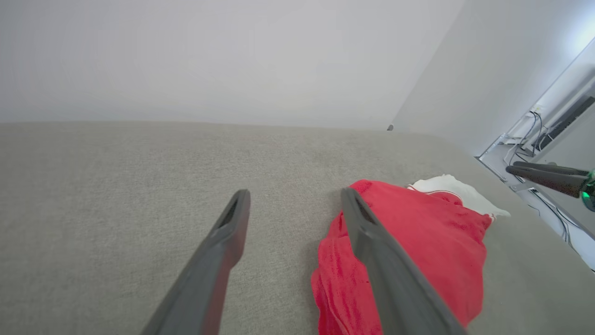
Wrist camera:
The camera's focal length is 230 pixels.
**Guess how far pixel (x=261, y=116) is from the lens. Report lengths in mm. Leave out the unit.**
576

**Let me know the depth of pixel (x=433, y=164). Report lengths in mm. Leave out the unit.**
473

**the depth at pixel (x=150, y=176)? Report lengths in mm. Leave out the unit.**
276

